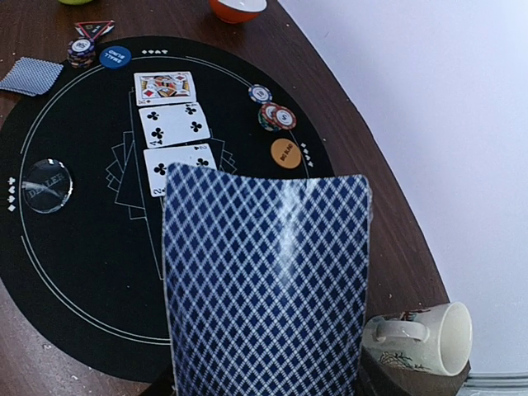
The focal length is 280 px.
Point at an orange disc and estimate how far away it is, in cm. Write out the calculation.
Location: (286, 154)
Edge pixels: (274, 142), (297, 165)
Apparent size = √((297 - 274)² + (165 - 142)²) = 33 px
Physical size ≈ 4.8 cm
Distance from the camera = focal length × physical size / apparent size = 280 × 4.8 / 33 = 40.7 cm
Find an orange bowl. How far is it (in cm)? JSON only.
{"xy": [233, 11], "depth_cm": 42.0}
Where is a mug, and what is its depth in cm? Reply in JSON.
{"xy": [427, 340], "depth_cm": 24.6}
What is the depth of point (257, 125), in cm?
40.1
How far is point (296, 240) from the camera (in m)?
0.07
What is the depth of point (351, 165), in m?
0.46
